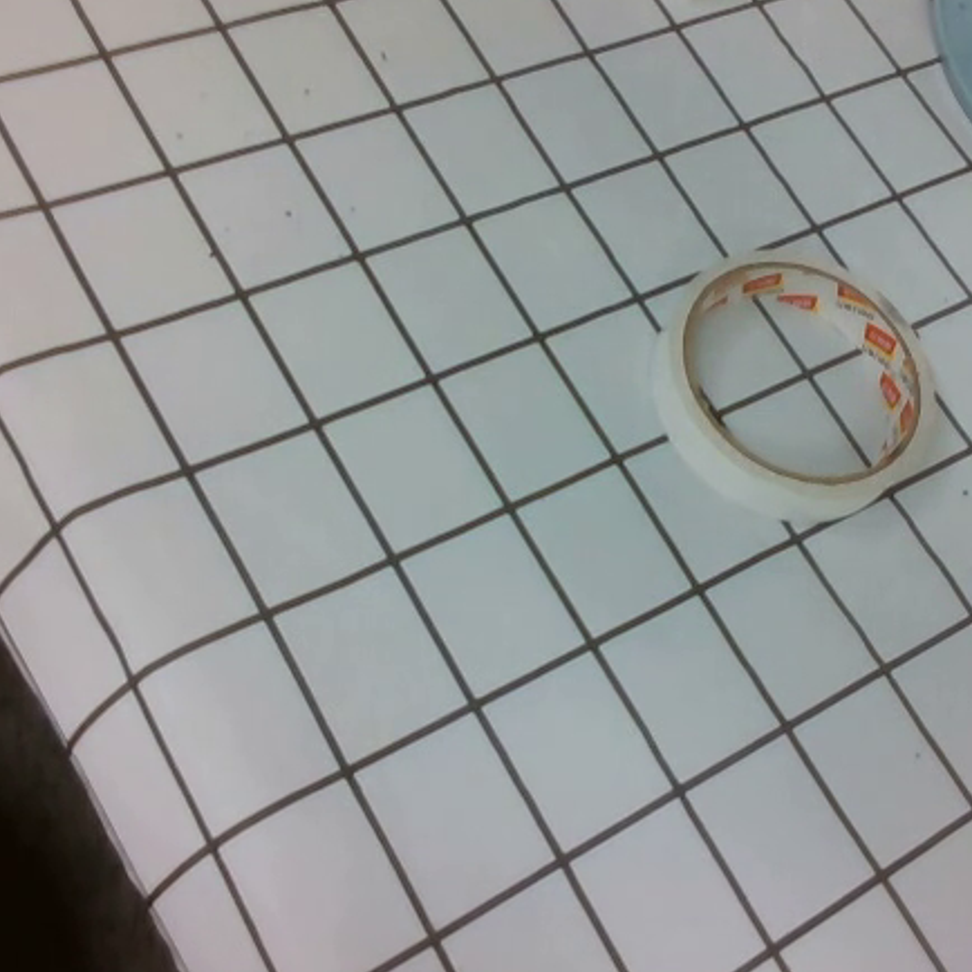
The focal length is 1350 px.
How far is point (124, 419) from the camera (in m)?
0.37
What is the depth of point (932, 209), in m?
0.48
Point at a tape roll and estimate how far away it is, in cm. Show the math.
Position in the image: (784, 278)
Edges: (690, 286), (889, 485)
Apparent size = sqrt((889 - 690)^2 + (485 - 286)^2) = 281 px
Actual size: about 8.6 cm
Distance from the camera = focal length * actual size / apparent size = 1350 * 8.6 / 281 = 41.3 cm
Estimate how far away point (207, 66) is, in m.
0.42
